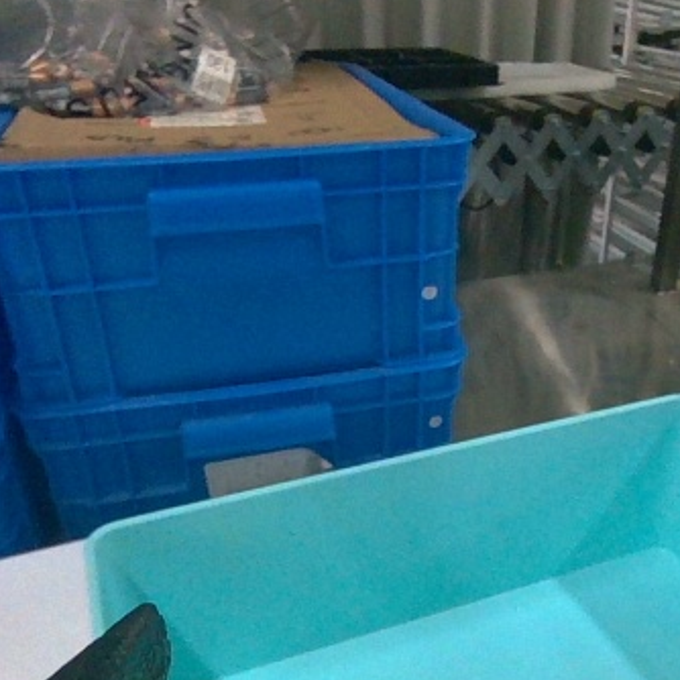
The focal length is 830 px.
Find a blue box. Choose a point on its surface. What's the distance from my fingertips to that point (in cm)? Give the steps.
Where the fingertips would meet: pixel (510, 616), depth ≈ 10.0 cm
Blue box: pixel (159, 275), depth ≈ 51.9 cm
Ahead = object depth − fingertip depth = 51.9 − 10.0 = 41.9 cm
Right of the fingertips ≈ -18.5 cm
Down from the fingertips ≈ -12.0 cm
Distance = √(ahead² + right² + down²) = √(41.9² + (-18.5)² + (-12.0)²) = 47.3 cm
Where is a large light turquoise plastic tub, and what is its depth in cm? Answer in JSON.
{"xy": [556, 628], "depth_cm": 43.8}
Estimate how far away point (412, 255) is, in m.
0.570
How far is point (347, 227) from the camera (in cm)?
54.2
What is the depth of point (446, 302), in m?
0.604
